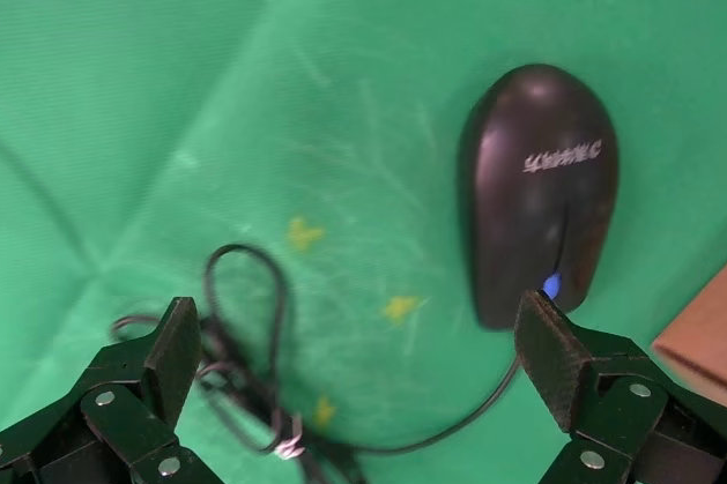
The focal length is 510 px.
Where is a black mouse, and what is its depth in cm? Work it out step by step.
Pixel: (536, 162)
Opposite edges: (460, 198), (616, 193)
Apparent size = √((616 − 460)² + (198 − 193)²) = 156 px
True size ≈ 5.8 cm
Distance = focal length × true size / apparent size = 510 × 5.8 / 156 = 19.0 cm
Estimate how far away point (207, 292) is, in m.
0.200
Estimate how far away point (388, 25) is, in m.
0.181
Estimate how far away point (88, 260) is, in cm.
18.6
